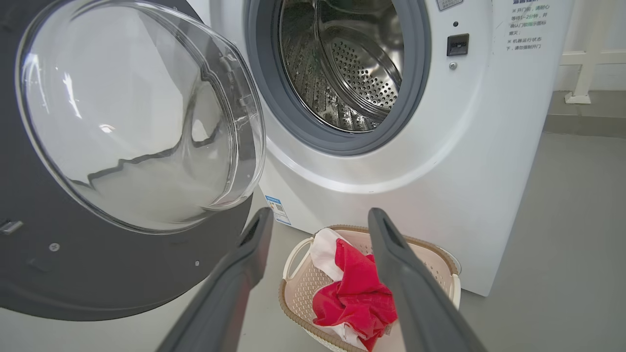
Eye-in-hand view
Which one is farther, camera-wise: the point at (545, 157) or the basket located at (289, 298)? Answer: That's the point at (545, 157).
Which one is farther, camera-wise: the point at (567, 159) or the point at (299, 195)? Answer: That's the point at (567, 159).
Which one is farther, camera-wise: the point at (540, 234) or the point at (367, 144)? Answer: That's the point at (540, 234).
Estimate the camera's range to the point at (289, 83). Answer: 564 mm, roughly.
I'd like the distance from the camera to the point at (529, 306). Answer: Its depth is about 463 mm.
